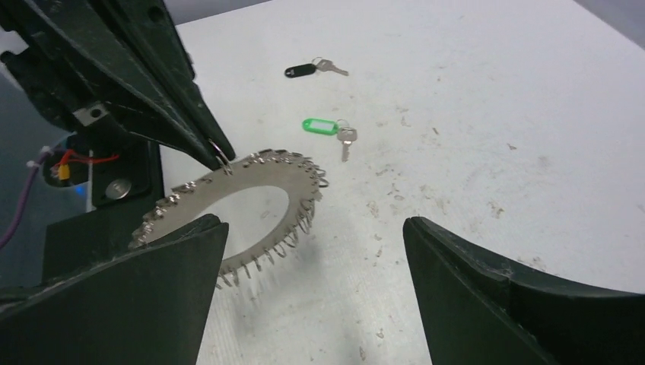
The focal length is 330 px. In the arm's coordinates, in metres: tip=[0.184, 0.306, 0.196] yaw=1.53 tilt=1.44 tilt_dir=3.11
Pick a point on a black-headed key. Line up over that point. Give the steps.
Black-headed key: at (300, 71)
Spot straight below the gripper: (332, 312)
Offset right in the image ≈ -0.039 m
Offset up in the image ≈ 0.345 m
Image right, in the arm's axes = (cos(yaw), sin(yaw)) = (cos(1.53), sin(1.53)) = (0.041, 0.999)
Image up, in the arm's axes = (-sin(yaw), cos(yaw)) = (-0.999, 0.041)
Move = offset right × image right + offset up × image up = -0.039 × (0.041, 0.999) + 0.345 × (-0.999, 0.041) = (-0.346, -0.025) m
New position = tip + move = (0.184, 0.306) + (-0.346, -0.025) = (-0.162, 0.281) m
Length of the move = √((-0.346)² + (-0.025)²) = 0.347 m
Lined up before the move (within 0.02 m)? 0.347 ≥ 0.02, so no
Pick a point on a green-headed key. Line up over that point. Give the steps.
Green-headed key: at (319, 125)
Spot straight below the gripper: (332, 312)
Offset right in the image ≈ -0.012 m
Offset up in the image ≈ 0.234 m
Image right, in the arm's axes = (cos(yaw), sin(yaw)) = (cos(1.53), sin(1.53)) = (0.041, 0.999)
Image up, in the arm's axes = (-sin(yaw), cos(yaw)) = (-0.999, 0.041)
Move = offset right × image right + offset up × image up = -0.012 × (0.041, 0.999) + 0.234 × (-0.999, 0.041) = (-0.234, -0.002) m
New position = tip + move = (0.184, 0.306) + (-0.234, -0.002) = (-0.050, 0.304) m
Length of the move = √((-0.234)² + (-0.002)²) = 0.234 m
Lined up before the move (within 0.02 m)? 0.234 ≥ 0.02, so no
